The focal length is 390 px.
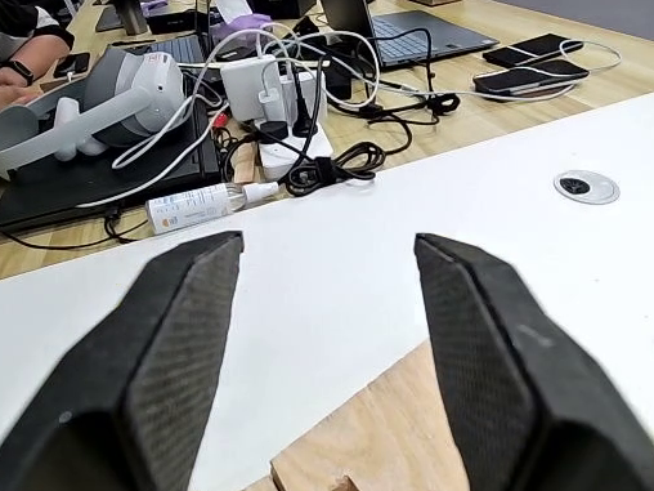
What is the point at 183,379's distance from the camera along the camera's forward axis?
0.227 feet

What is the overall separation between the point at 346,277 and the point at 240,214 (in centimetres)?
15.4

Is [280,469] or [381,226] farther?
[381,226]

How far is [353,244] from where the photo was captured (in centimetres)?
38.1

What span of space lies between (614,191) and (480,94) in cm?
26.9

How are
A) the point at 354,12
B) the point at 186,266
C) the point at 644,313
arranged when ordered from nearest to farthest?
the point at 186,266, the point at 644,313, the point at 354,12

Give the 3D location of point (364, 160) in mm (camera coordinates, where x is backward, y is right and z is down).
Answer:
(-494, 49, -109)

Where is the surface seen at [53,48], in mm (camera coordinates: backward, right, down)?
(-961, -681, -491)

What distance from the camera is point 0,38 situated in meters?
0.873

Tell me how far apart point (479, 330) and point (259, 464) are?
22.8 centimetres

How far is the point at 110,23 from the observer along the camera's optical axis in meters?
1.287

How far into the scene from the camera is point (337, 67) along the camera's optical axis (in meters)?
0.615

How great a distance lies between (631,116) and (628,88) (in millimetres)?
118

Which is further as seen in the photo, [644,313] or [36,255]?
[36,255]

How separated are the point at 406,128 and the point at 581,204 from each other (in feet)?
0.838

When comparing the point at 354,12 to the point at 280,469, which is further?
the point at 354,12

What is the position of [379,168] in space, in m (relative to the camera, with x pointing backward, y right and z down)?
(-0.492, 0.067, -0.099)

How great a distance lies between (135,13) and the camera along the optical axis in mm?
1141

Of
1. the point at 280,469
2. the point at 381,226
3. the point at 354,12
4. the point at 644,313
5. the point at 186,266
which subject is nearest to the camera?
the point at 186,266

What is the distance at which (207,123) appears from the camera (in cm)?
58.2

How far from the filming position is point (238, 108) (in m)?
0.546

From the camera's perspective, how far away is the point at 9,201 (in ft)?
1.538

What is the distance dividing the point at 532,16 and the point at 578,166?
26.57 inches
